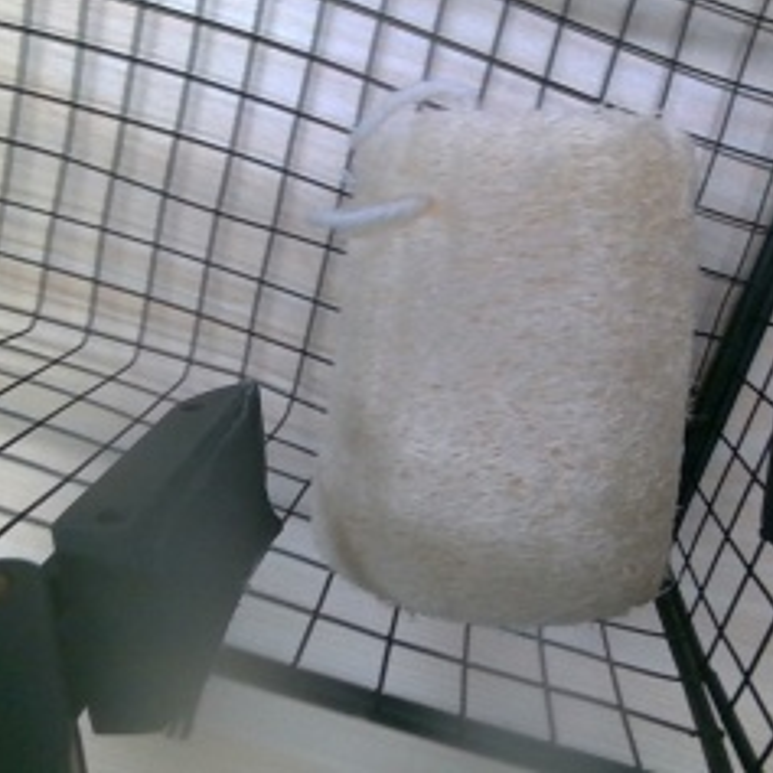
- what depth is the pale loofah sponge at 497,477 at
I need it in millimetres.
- 106 mm.
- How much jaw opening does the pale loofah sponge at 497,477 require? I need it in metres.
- 0.056 m.
